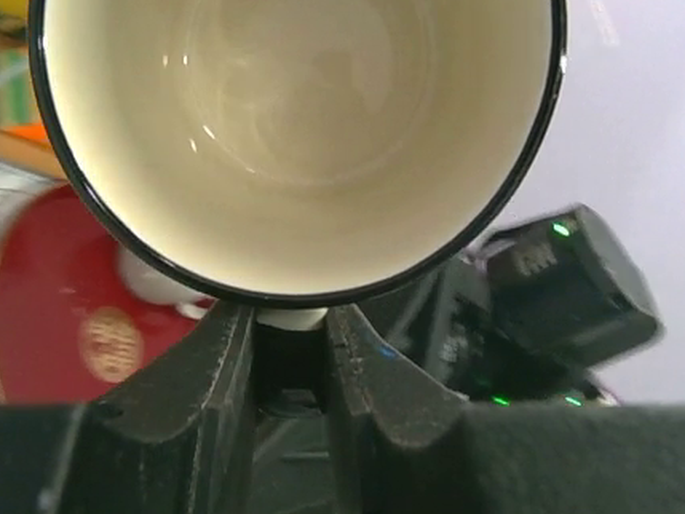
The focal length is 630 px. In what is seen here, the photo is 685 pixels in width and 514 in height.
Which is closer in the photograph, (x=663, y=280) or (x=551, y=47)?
(x=551, y=47)

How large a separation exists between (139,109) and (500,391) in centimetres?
25.7

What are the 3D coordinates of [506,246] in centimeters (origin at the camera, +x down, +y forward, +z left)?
(-0.5, 30.1, -7.7)

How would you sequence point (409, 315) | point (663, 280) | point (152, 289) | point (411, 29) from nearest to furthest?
point (411, 29) → point (409, 315) → point (152, 289) → point (663, 280)

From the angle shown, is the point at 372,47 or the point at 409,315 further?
the point at 409,315

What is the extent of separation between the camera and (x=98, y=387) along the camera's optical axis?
1.754 feet

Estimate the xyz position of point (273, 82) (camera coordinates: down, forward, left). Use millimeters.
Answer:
(-35, 124, 14)

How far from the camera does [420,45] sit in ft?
0.400

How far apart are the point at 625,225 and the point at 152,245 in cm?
70.6

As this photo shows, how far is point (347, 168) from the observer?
0.125 meters

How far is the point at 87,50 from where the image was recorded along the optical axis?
0.105 m

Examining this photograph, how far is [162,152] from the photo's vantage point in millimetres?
115

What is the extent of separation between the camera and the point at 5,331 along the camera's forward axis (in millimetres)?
460

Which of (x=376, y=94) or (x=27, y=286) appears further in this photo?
(x=27, y=286)

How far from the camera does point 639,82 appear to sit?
0.680 m

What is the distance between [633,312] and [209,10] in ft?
0.751

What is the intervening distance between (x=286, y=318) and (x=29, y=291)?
0.445 metres

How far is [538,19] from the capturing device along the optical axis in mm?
107

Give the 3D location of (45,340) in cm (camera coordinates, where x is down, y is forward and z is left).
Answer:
(6.8, 49.4, 24.1)

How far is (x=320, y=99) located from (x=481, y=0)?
0.035 metres

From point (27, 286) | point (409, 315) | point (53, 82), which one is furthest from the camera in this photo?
point (27, 286)

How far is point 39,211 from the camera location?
51.4 centimetres
